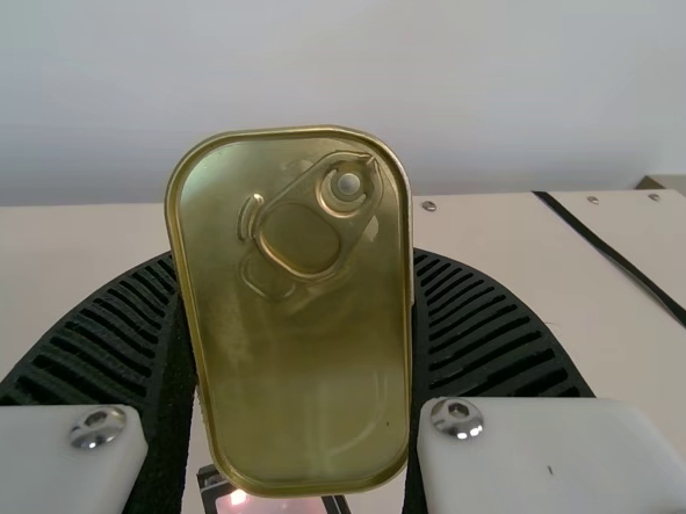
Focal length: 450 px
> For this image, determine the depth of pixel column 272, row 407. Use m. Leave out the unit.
0.106
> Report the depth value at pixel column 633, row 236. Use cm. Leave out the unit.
48.5
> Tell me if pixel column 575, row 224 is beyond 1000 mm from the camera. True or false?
false
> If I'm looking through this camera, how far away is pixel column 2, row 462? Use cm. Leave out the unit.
6.1
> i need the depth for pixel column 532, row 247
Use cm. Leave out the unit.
41.4
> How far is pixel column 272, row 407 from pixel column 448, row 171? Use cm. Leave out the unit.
41.8
